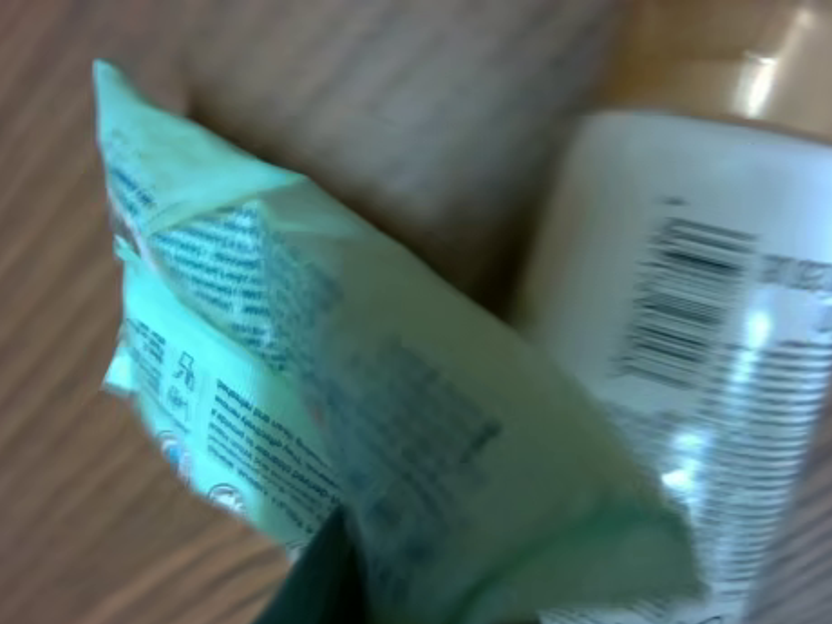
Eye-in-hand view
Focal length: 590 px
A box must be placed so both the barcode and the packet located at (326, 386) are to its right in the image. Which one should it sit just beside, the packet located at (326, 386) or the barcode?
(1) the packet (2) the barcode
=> 1
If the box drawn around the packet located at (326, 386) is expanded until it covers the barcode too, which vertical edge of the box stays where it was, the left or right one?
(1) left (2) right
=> 1
